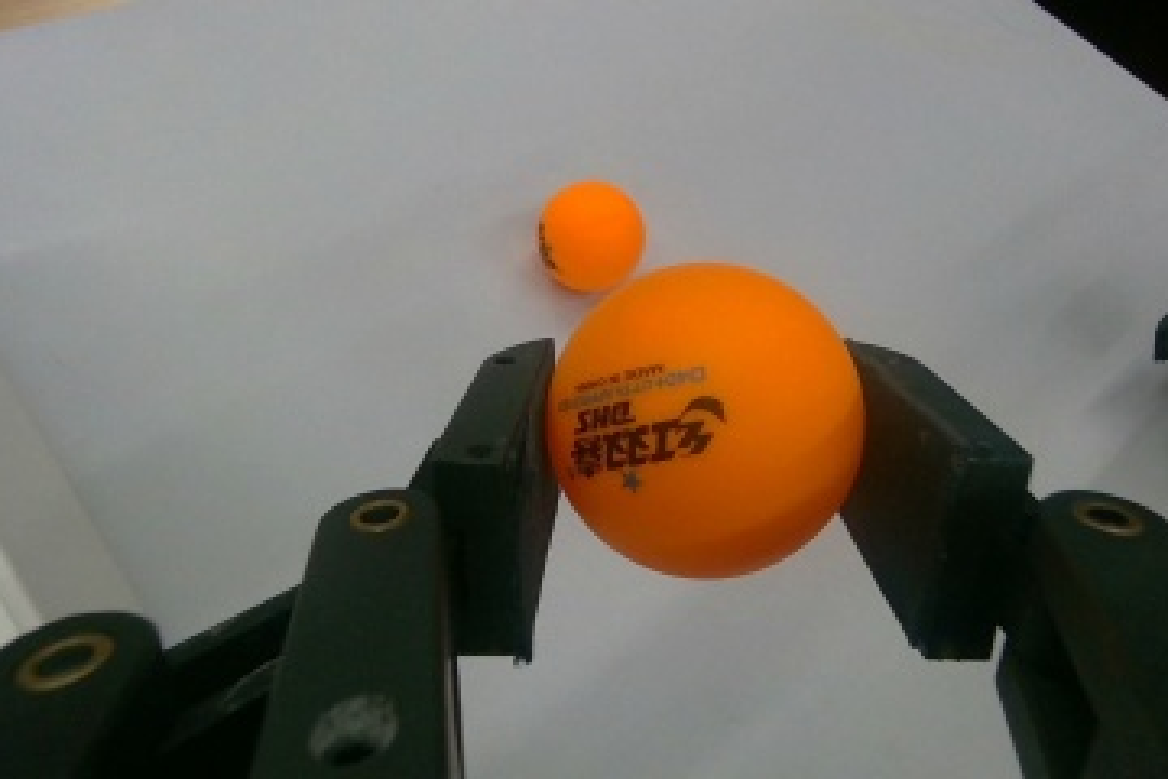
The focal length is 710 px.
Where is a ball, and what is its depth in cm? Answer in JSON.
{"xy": [705, 417], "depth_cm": 8.2}
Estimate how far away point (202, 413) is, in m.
0.222
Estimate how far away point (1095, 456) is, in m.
0.291
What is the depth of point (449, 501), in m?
0.076
